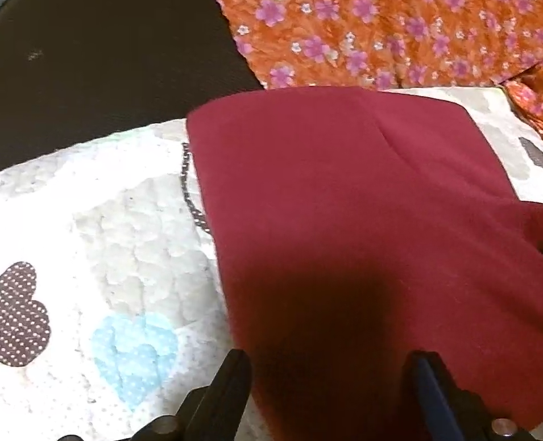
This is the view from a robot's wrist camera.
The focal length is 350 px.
Tell me the distance between the camera and the surface at 410,308. I need it in centimeters.
12.8 centimetres.
Camera-to-surface at 348,399 range (centimeters)?
11.0 centimetres.
The surface at 94,269 vs the surface at 88,358: is the first one farther from the camera? True or false?
True.
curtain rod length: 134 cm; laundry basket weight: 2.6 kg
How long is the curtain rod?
134 cm
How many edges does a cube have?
A cube has 12 edges.
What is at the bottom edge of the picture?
Black gripper fingers
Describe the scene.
A dark red cloth lies on a light quilted cover patterned with hearts. Orange floral fabric is at the top, next to a dark area in the upper left. Black gripper fingers reach in from the bottom.
Let me know the depth of the red garment at 382,267. I need it in centimeters.
14.0 centimetres.
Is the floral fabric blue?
No, the floral fabric is orange with pink and white flowers.
